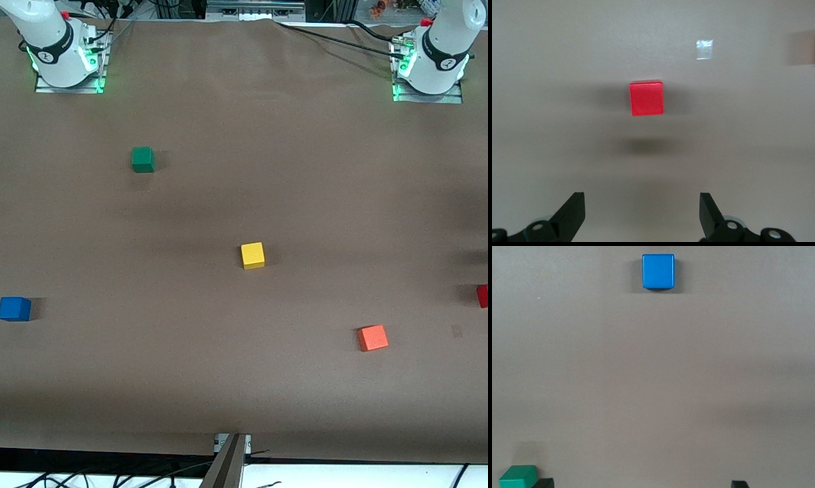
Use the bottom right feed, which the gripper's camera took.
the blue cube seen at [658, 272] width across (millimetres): 51
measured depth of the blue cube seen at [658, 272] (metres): 0.46
